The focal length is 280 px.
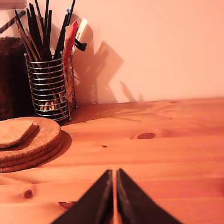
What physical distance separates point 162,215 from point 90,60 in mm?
652

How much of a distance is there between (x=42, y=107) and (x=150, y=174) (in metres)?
0.271

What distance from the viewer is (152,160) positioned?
0.503 metres

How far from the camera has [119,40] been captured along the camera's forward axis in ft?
2.279

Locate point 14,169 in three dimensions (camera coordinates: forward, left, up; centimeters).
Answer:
(45.4, 15.9, -9.4)

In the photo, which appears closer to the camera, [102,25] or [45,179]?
[45,179]

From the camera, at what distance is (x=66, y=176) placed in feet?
1.454

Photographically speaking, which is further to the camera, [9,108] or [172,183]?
[9,108]

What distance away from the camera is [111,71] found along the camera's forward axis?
2.380 ft

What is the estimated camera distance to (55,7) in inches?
25.96

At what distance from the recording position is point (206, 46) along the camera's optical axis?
27.44 inches

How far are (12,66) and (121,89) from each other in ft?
0.937

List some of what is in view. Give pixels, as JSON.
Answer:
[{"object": "wire utensil holder", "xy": [49, 88]}]

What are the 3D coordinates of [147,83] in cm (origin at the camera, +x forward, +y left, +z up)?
(73.8, -9.1, 7.3)

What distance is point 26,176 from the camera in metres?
0.465

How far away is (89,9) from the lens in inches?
26.17

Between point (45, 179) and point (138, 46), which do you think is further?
point (138, 46)

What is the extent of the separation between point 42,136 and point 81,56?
288 mm
